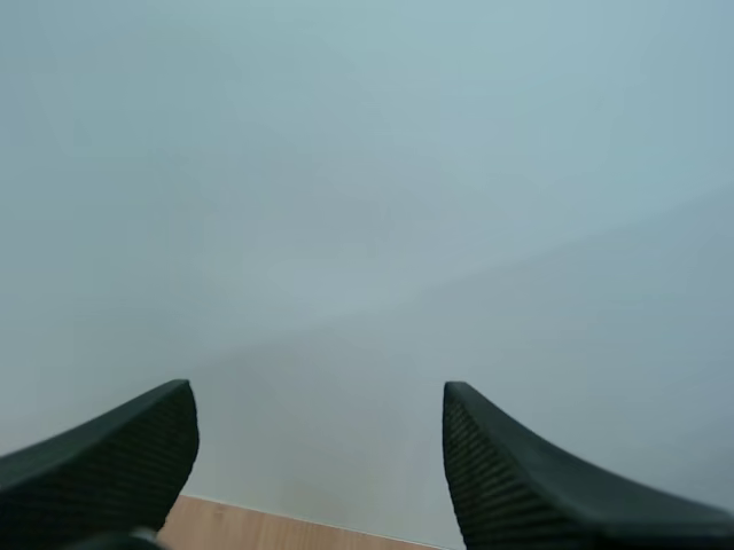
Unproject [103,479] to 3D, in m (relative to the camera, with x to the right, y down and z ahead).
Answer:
(-0.047, 0.036, 0.078)

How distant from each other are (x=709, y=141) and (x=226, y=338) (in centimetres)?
31.5

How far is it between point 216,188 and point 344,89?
0.314 feet

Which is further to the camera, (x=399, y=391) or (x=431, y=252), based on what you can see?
(x=399, y=391)

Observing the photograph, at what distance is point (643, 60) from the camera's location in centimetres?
19.5

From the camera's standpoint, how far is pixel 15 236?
0.972ft

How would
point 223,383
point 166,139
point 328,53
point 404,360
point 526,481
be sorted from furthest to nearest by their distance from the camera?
1. point 223,383
2. point 404,360
3. point 166,139
4. point 328,53
5. point 526,481

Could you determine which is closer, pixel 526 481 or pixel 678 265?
pixel 526 481

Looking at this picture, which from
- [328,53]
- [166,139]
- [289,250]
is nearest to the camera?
[328,53]

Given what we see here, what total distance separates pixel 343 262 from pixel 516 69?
0.465 ft

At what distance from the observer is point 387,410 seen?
0.356 meters

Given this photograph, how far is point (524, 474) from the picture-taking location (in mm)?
67

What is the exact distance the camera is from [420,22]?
196 millimetres

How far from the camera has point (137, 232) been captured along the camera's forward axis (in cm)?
28.2

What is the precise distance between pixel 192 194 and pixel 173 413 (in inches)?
7.40

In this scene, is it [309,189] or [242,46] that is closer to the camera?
[242,46]

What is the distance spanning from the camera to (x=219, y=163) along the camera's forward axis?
248 millimetres

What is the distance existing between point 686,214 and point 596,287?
0.059 meters

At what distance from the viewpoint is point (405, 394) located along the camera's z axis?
342 mm

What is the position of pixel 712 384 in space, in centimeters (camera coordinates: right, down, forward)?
(23.3, 7.1, 29.9)

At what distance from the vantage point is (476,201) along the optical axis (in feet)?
0.796

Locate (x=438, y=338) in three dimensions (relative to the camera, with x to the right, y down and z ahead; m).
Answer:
(0.047, 0.040, 0.305)

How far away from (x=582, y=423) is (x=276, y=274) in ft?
0.834
